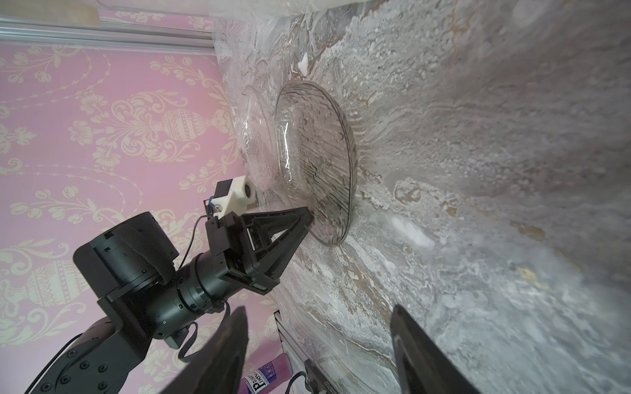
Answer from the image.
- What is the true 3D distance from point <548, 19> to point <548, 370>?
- 13.9 cm
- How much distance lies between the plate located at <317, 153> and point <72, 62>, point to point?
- 63.9 cm
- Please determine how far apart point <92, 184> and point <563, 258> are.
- 70.6 cm
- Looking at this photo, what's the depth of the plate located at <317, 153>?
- 23.5 cm
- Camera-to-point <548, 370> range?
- 10.2 cm
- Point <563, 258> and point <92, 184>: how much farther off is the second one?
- 39.0 cm
